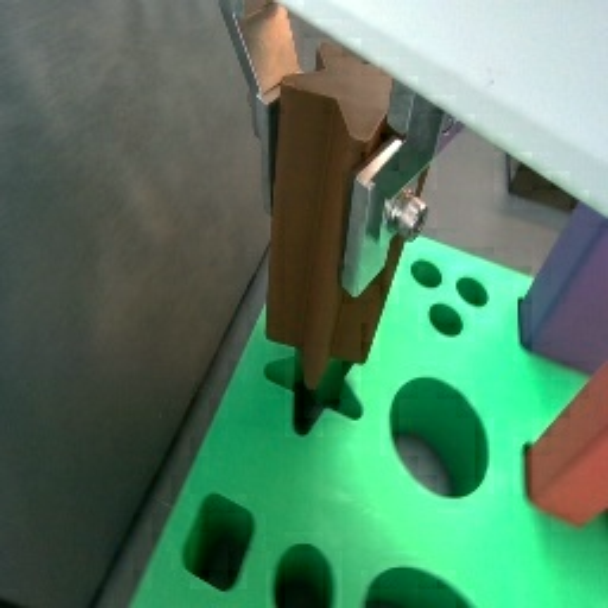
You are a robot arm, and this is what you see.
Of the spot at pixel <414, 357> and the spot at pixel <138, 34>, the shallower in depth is the spot at pixel <414, 357>.
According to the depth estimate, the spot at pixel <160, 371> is 23.4 centimetres from the camera.
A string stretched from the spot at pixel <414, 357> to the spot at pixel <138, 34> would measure 24.9 centimetres.
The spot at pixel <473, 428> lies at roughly 20.8 centimetres from the camera.
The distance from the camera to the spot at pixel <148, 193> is 24.6 centimetres.
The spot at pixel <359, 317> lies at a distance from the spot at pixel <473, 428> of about 9.3 centimetres.
